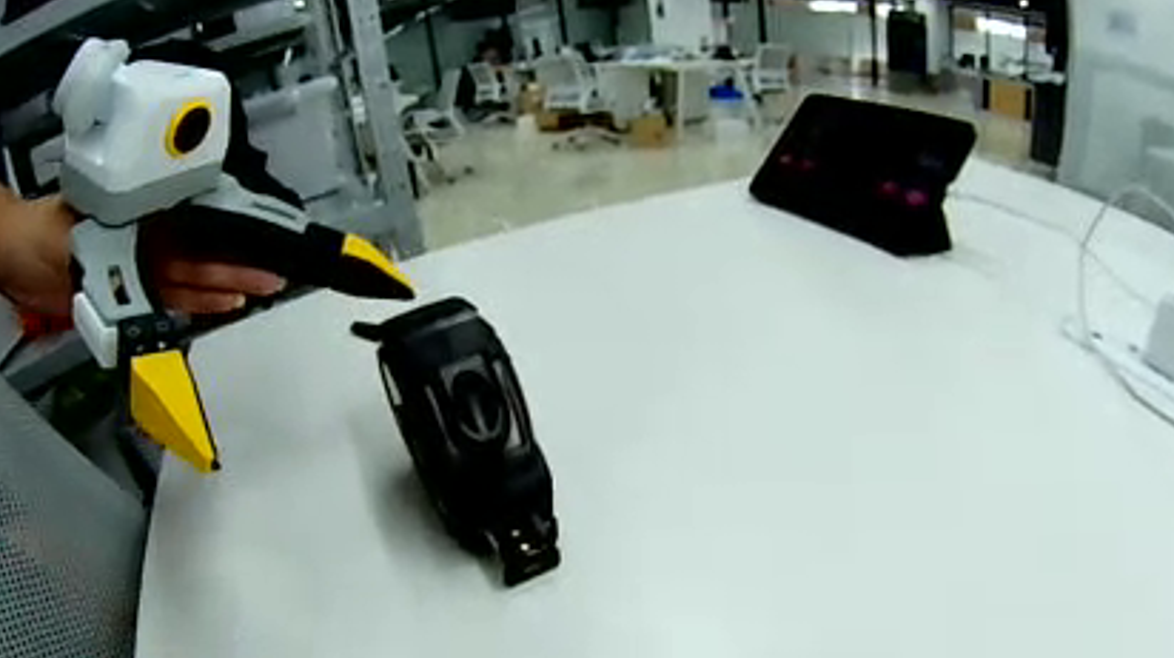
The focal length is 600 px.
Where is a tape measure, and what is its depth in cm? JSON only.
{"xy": [468, 425], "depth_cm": 21.3}
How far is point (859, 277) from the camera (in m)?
0.412
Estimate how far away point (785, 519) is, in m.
0.230
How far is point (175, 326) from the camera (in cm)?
19.3
